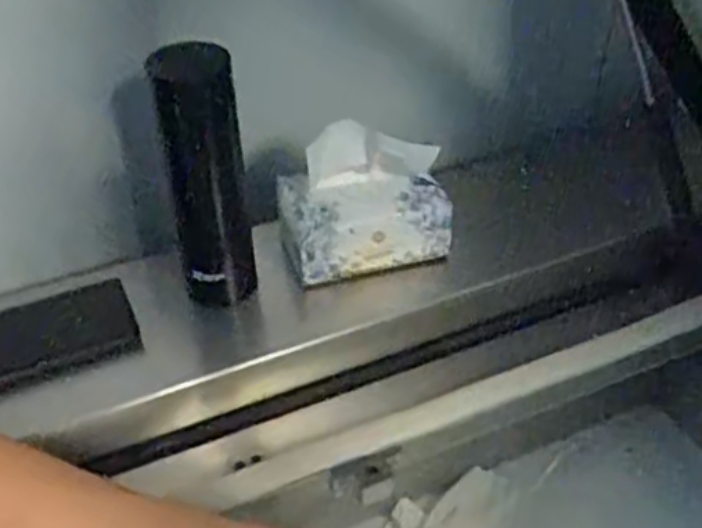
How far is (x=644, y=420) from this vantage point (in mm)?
883

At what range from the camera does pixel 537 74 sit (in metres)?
0.640

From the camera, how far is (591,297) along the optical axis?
2.786ft

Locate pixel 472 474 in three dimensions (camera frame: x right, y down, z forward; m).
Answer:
(0.136, 0.234, 0.919)

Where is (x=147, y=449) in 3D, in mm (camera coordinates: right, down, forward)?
(-163, 149, 659)

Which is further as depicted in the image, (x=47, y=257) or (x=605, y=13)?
(x=47, y=257)

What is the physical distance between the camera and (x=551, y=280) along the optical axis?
826 millimetres

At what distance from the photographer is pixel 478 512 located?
35.63 inches

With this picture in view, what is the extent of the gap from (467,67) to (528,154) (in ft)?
0.438

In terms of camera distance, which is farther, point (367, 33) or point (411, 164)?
point (367, 33)

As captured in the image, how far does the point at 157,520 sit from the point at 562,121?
0.468 metres

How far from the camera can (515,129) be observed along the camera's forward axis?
2.465 ft

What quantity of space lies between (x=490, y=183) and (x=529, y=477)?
329mm

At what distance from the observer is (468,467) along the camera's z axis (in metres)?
0.919

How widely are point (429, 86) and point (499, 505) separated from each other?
464mm

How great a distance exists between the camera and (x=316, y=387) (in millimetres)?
719

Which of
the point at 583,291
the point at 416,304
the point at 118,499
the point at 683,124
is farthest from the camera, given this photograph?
the point at 583,291

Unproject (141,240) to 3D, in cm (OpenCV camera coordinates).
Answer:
(-19.3, -2.2, 75.7)

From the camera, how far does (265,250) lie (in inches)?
28.57

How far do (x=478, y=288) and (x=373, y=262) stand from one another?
0.340 feet

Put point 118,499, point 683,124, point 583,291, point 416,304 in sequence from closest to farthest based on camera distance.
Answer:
1. point 118,499
2. point 683,124
3. point 416,304
4. point 583,291

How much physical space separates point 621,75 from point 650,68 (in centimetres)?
2.6

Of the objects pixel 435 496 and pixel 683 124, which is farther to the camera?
pixel 435 496
